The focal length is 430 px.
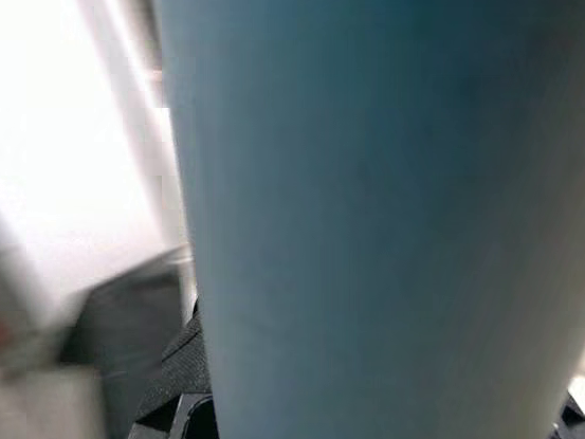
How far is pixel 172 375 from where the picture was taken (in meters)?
0.072

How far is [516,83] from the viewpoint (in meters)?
0.036

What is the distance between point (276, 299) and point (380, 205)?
0.054 ft

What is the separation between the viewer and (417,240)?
0.041 m

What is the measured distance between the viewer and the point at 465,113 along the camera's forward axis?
36 millimetres

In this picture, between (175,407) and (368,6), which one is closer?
(368,6)

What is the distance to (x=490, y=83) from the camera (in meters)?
0.035

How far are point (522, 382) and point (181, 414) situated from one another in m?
0.047

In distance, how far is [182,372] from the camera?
0.071 metres

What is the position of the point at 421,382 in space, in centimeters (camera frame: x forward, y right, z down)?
(4.9, 1.5, 1.9)

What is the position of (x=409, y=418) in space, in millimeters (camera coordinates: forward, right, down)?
(53, 15, 25)

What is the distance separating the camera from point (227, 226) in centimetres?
4.8

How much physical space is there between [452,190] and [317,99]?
1.5 centimetres

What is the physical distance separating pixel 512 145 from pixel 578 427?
5.3cm

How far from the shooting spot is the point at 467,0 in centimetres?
3.3

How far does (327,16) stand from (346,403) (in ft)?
0.141

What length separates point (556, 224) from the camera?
42 millimetres

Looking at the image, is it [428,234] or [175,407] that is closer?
[428,234]

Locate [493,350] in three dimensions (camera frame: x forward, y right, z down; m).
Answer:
(0.048, 0.023, 0.015)
